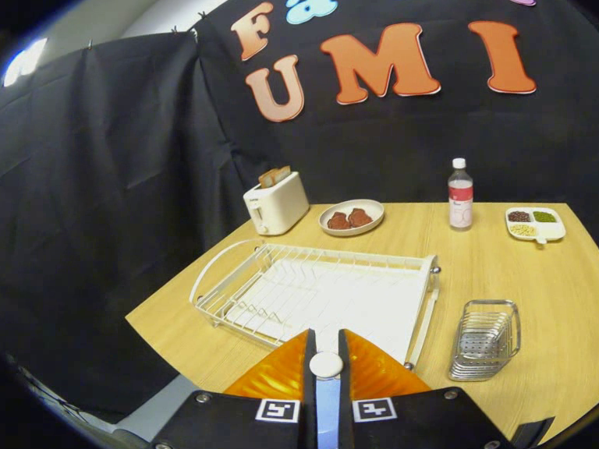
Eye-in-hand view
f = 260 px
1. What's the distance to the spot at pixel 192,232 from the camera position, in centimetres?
~108.1 centimetres.
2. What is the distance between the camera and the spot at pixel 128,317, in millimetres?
~578 millimetres.
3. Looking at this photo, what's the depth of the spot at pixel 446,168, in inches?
~25.9 inches.
